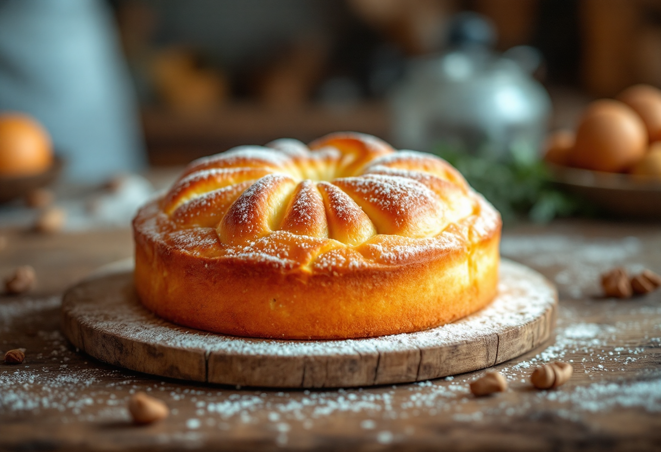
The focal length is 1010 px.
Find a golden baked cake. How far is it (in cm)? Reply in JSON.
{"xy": [318, 241], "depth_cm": 50.9}
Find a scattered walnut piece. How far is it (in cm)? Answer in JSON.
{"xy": [551, 375], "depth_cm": 47.8}
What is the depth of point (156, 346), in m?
0.494
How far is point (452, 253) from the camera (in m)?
0.525
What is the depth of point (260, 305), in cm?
50.4
